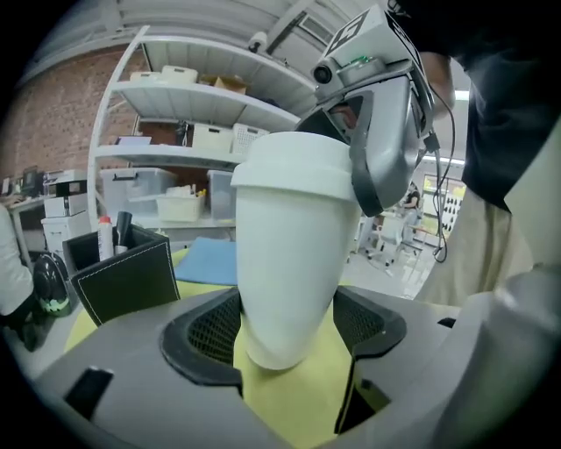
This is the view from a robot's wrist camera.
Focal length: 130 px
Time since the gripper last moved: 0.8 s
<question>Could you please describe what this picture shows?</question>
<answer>A gripper holds a white cup with a lid above a yellow surface, with another gripper-like device beside it and storage shelves and a brick wall in the background.</answer>
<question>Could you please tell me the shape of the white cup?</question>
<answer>It is round and tapers towards its base.</answer>
<question>Say the depth of point x=175, y=126. Give it in inches. Leave out the unit.</question>
<answer>23</answer>
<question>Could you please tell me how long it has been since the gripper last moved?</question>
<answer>0.8 s</answer>
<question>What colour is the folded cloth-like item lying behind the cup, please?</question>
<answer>Blue</answer>
